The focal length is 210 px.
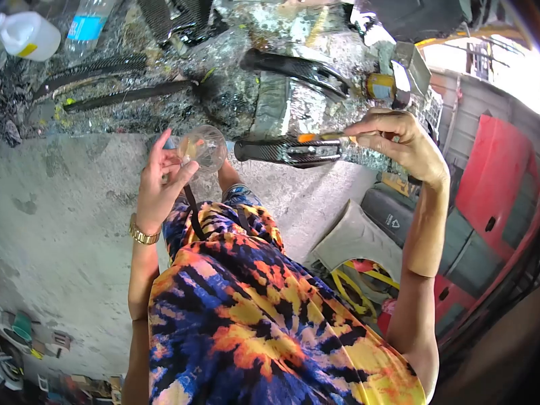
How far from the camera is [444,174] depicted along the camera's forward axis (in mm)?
189

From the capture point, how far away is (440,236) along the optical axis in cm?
23.7

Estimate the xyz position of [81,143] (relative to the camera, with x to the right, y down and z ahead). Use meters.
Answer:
(-0.999, -0.317, 0.731)

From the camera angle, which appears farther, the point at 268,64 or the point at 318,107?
the point at 318,107

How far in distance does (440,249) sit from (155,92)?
2.021 ft

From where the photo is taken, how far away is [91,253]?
0.958 meters

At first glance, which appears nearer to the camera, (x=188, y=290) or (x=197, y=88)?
(x=188, y=290)

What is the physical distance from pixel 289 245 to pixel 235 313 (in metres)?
1.813

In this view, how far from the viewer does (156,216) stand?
270 mm

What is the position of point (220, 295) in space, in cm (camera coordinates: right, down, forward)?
(-6.4, 12.5, 25.3)

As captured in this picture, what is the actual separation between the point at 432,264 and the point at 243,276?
1.064ft

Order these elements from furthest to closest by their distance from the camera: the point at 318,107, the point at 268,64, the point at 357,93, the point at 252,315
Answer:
the point at 357,93
the point at 318,107
the point at 268,64
the point at 252,315

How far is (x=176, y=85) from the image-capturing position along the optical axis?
363mm

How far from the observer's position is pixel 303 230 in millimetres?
1970

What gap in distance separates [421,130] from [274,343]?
0.297 m

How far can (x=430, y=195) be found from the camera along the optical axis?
222mm

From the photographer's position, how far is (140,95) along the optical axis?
1.077ft

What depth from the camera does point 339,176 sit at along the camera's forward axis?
6.197 ft

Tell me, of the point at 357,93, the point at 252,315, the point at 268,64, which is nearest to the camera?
the point at 252,315

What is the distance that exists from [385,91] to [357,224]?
1625mm

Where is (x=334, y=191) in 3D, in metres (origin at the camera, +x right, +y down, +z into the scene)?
(0.636, -0.105, 1.967)

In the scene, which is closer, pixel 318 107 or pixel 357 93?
pixel 318 107

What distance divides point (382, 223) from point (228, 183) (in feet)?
5.857
